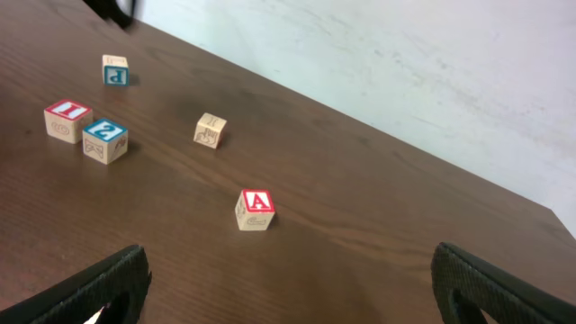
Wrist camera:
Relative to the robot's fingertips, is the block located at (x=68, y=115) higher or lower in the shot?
higher

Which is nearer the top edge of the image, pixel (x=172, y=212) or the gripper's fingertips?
pixel (x=172, y=212)

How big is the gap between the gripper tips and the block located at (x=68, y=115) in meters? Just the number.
0.299

